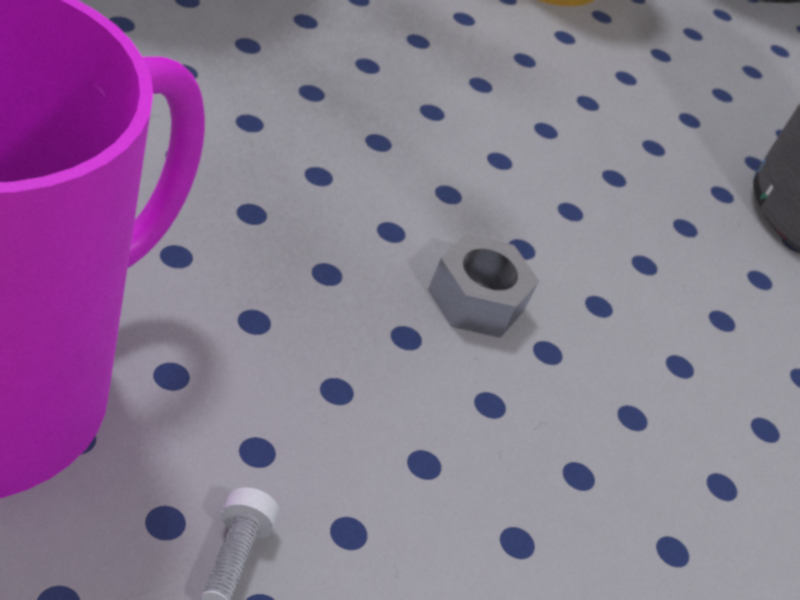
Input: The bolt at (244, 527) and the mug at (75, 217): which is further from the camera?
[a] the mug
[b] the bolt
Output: [b] the bolt
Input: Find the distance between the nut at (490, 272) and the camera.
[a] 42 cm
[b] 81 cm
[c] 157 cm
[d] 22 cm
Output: [a] 42 cm
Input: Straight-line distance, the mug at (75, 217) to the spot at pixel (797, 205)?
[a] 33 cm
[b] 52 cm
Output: [a] 33 cm
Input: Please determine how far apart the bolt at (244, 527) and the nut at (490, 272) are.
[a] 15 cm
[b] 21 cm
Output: [a] 15 cm
